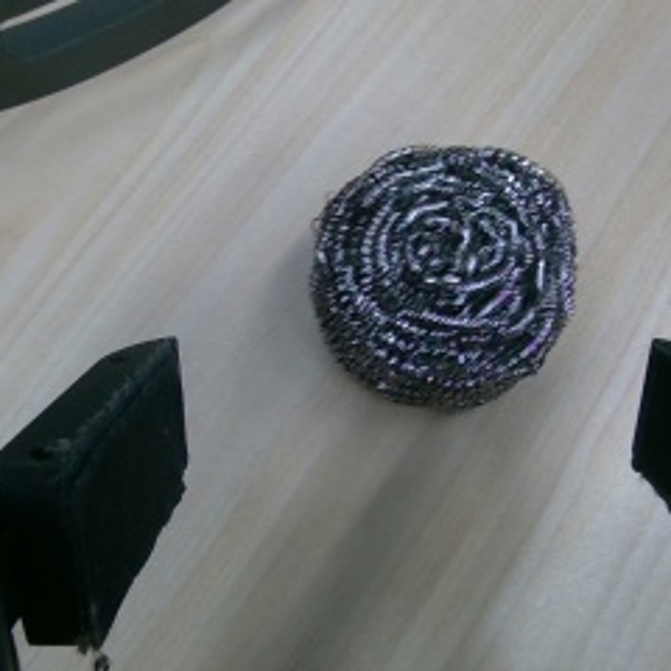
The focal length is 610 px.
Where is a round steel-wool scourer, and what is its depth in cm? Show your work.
Location: (443, 283)
Edges: (311, 278), (574, 278)
Size in pixels = 574 − 311 = 263 px
Real size ≈ 5.4 cm
Distance = focal length × real size ÷ size in pixels = 610 × 5.4 ÷ 263 = 12.5 cm
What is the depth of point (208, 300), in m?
0.161
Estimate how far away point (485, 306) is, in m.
0.118
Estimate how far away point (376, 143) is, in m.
0.175
